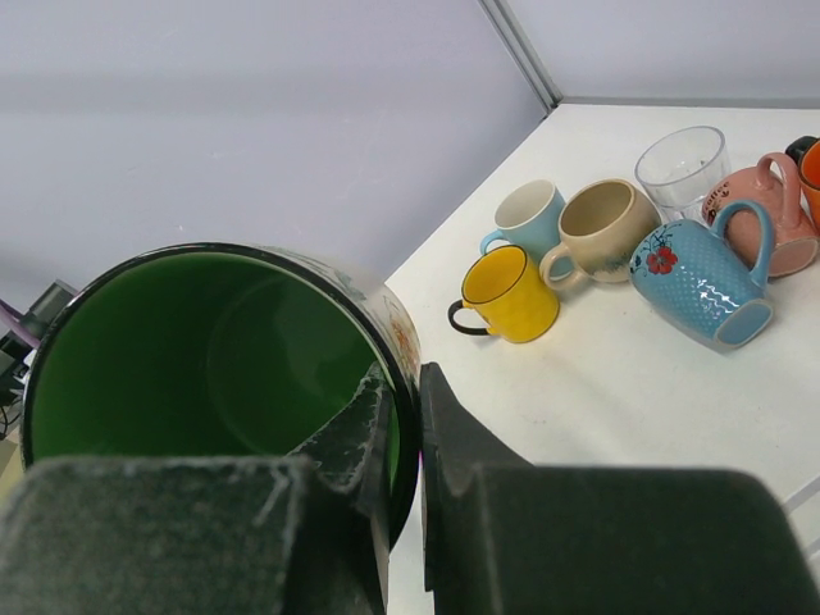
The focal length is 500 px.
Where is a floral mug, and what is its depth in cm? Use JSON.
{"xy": [684, 269], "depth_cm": 42.3}
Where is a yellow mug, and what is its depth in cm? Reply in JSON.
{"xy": [519, 304], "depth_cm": 55.3}
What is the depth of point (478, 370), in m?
0.618
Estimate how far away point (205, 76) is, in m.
0.771
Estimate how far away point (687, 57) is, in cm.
65.6
